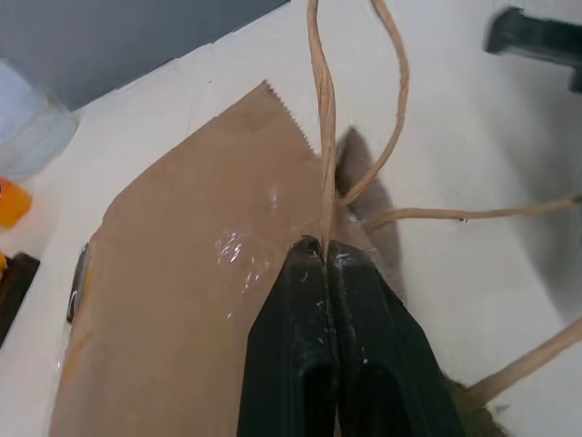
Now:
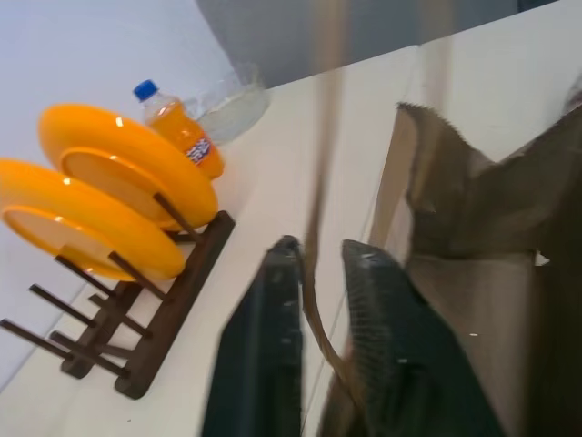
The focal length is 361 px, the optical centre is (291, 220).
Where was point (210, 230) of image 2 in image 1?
[7, 277]
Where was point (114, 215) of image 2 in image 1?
out of view
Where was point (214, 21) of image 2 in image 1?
out of view
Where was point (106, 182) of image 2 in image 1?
out of view
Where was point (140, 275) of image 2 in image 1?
out of view
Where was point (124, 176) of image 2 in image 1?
out of view
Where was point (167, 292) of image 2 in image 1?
out of view
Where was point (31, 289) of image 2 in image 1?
out of view
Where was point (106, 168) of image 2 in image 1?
out of view
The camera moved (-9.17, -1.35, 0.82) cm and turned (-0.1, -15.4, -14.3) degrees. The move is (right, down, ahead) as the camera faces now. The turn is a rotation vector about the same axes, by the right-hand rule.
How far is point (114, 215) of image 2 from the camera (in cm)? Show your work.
Same point in image 1: out of view, so can't triangulate
Estimated depth ≈ 25.7 cm
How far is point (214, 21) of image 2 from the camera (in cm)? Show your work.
Same point in image 1: out of view, so can't triangulate
Estimated depth ≈ 67.1 cm
